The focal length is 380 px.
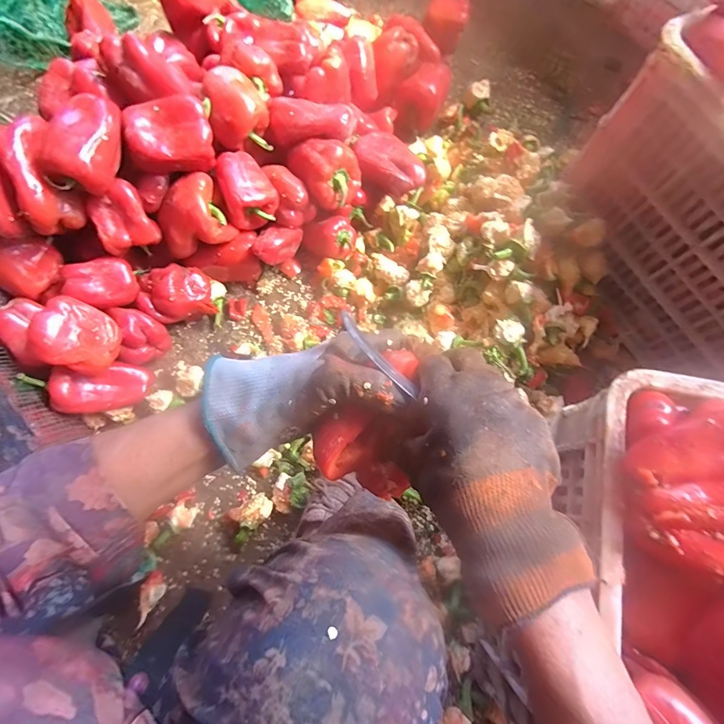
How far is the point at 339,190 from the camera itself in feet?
1.77

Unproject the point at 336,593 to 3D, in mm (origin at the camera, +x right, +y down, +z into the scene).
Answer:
(-11, 102, 167)

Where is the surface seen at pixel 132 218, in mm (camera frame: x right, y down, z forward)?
(-275, -172, 455)

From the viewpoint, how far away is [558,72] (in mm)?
646

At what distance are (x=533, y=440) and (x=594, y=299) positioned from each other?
402 millimetres

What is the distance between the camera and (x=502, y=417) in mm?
210

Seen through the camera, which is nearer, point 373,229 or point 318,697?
point 318,697

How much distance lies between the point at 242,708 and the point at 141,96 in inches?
20.80

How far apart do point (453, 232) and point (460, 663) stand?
1.845 ft

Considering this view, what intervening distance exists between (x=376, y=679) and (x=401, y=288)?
1.572 feet

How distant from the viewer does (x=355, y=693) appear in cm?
14.1

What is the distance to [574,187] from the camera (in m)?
0.50

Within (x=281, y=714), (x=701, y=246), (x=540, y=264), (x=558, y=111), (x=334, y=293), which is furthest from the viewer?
(x=558, y=111)

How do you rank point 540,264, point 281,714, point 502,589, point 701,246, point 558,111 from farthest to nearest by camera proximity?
point 558,111, point 540,264, point 701,246, point 502,589, point 281,714

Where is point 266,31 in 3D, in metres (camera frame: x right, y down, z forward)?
(-0.128, -0.443, 0.510)

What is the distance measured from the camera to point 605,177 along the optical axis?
46.5cm

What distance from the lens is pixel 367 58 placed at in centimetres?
54.5

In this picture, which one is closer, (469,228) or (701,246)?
(701,246)

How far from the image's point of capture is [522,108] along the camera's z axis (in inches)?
25.69

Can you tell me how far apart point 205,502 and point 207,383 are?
34.7 cm

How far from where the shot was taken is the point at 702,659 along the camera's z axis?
24.8cm

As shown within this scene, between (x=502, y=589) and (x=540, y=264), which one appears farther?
(x=540, y=264)

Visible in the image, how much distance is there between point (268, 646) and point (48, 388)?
445 mm
